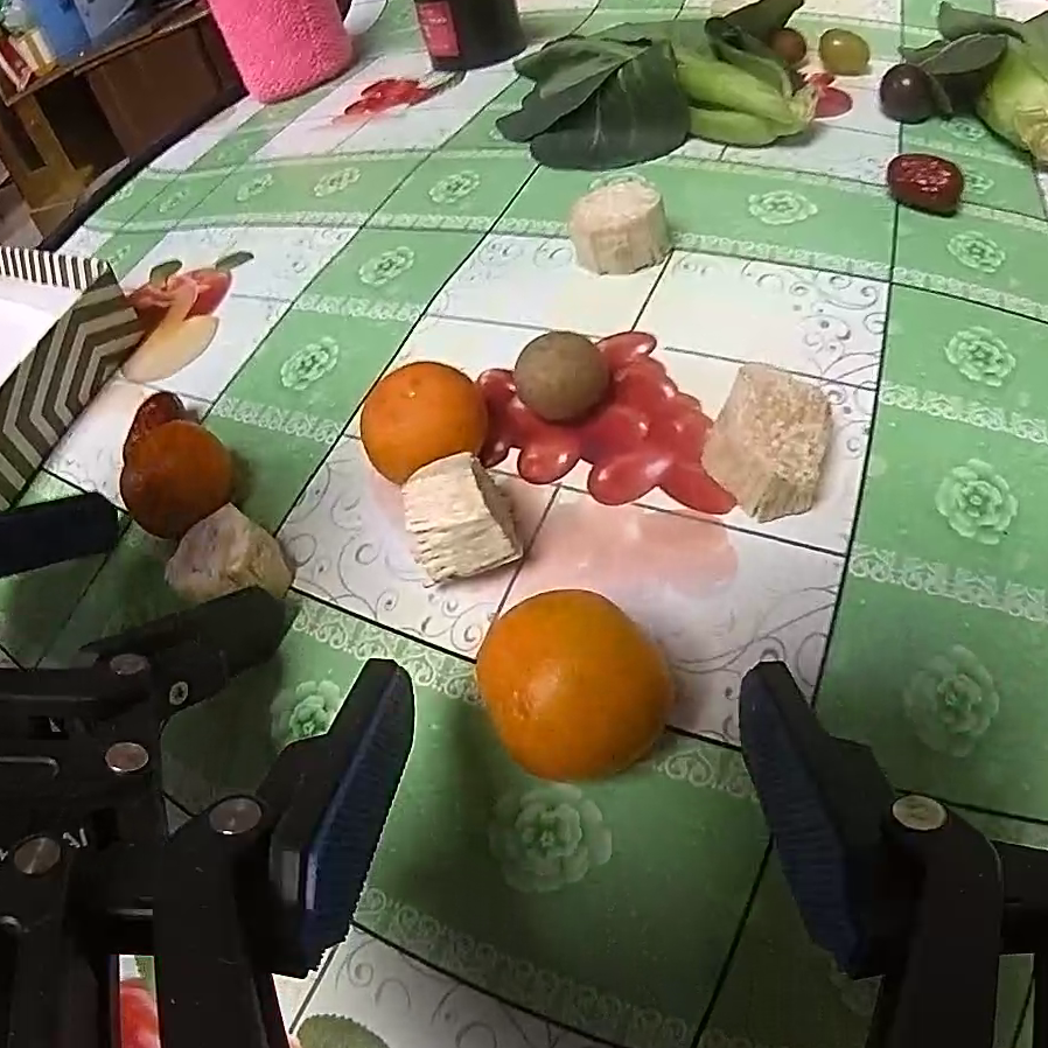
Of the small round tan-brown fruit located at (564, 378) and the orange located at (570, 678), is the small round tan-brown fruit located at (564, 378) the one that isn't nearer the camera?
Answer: Yes
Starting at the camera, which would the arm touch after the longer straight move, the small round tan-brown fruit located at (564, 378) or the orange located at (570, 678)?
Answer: The small round tan-brown fruit
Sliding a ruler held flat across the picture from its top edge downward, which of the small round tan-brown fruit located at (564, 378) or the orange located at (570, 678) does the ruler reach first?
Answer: The small round tan-brown fruit
